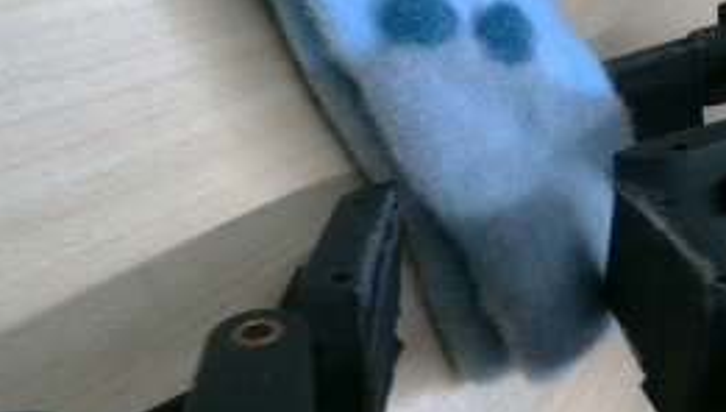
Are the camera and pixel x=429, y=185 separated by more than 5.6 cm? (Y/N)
Y
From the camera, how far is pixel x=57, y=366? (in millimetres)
82 mm
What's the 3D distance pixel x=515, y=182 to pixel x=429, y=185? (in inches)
0.7 in
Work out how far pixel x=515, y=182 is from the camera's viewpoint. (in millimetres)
109 mm
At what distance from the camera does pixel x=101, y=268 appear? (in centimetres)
8.8 cm
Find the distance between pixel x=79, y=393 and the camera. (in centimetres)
8.3 cm
